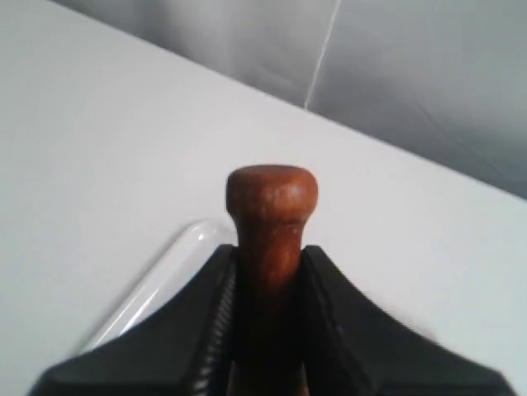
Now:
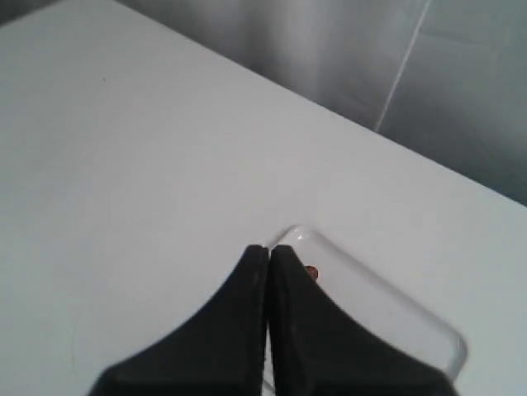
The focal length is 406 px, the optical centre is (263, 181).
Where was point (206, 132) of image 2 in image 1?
[80, 117]
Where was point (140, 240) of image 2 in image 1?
out of view
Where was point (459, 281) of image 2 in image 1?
[412, 293]
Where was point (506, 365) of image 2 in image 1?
out of view
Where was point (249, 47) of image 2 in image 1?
[143, 15]
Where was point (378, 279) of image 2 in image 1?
hidden
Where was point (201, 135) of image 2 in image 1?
[73, 120]
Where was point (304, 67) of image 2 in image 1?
[212, 38]
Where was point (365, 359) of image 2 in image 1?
on the gripper
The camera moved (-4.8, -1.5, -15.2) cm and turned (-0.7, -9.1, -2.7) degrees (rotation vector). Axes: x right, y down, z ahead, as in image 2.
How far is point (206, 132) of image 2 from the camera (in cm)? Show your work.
Match in image 1: (80, 117)
Lens distortion: small
Without the rotation = (80, 117) rotated by (0.7, 9.1, 2.7) degrees = (156, 109)
Parallax in x = 156 - 206 = -50 px
Pixels from centre = 156 - 263 = -107 px
Depth = (focal length * move right - pixels from centre * move ahead) / parallax = (406 * (-4.8) - (-107) * (-15.2)) / (-50) = (-1948.8 - 1626.4) / (-50) = -3575.2 / (-50) = 71.5 cm
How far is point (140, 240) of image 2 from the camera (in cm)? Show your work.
Match in image 1: out of view, so can't triangulate
Estimated depth: about 58.1 cm
